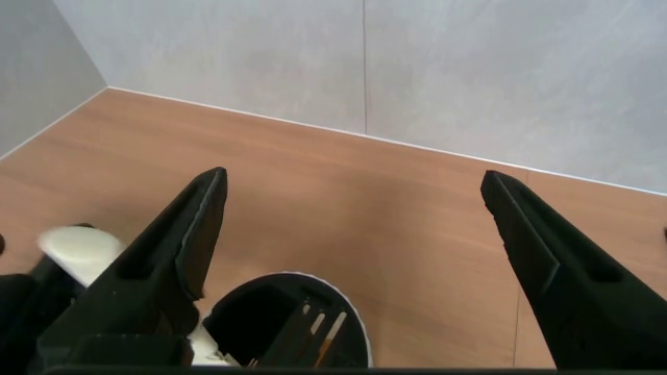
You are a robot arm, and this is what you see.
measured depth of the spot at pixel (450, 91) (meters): 0.58
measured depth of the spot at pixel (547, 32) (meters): 0.46
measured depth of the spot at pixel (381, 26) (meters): 0.54
